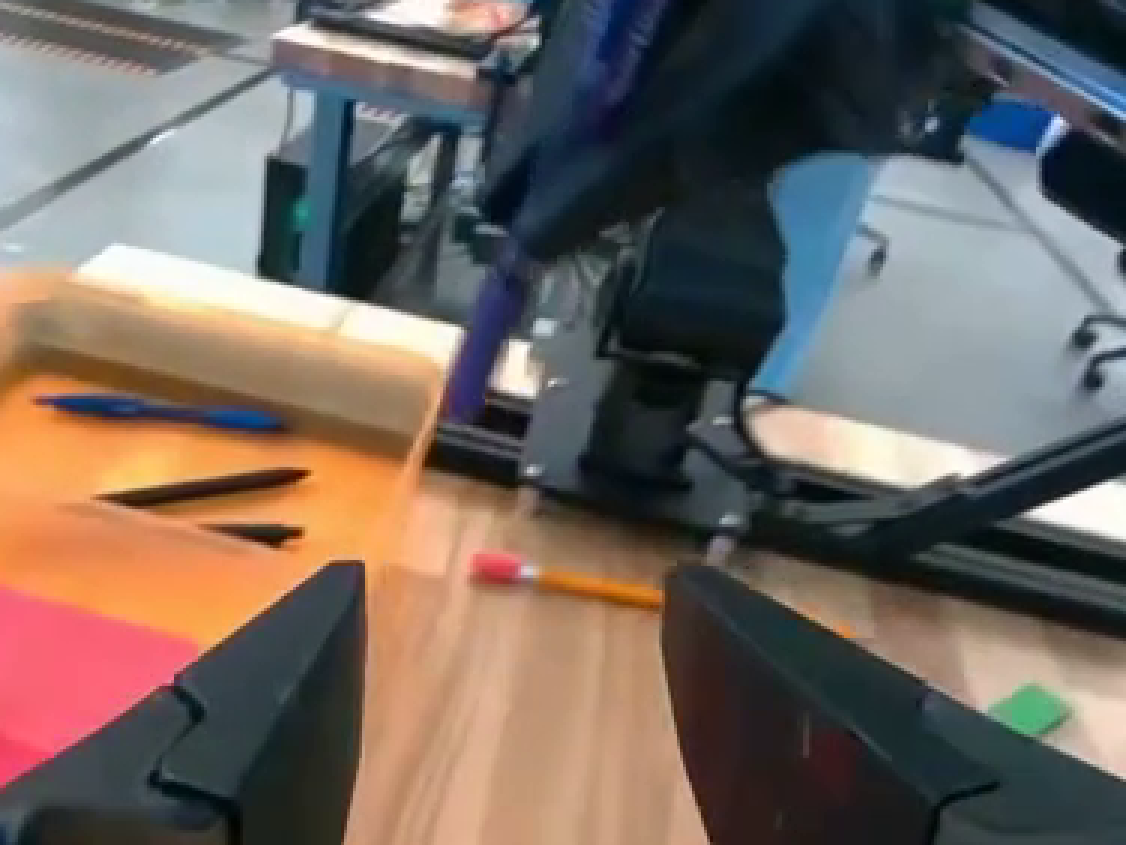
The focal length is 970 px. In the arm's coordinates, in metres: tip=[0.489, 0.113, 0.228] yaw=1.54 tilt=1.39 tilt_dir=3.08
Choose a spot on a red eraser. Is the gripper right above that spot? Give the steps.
Red eraser: pixel (492, 567)
Spot straight below the gripper: below the image
Offset right in the image ~ 0.045 m
Offset up in the image ~ 0.302 m
Image right, in the arm's axes = (cos(yaw), sin(yaw)) = (cos(1.54), sin(1.54)) = (0.031, 1.000)
Image up, in the arm's axes = (-sin(yaw), cos(yaw)) = (-1.000, 0.031)
Move = offset right * image right + offset up * image up = 0.045 * (0.031, 1.000) + 0.302 * (-1.000, 0.031) = (-0.301, 0.054) m
Target = tip + move = (0.489, 0.113) + (-0.301, 0.054) = (0.188, 0.167) m
Length of the move = sqrt((-0.301)**2 + 0.054**2) = 0.306 m
Lined up (within 0.02 m)? 0.306 >= 0.02, so no
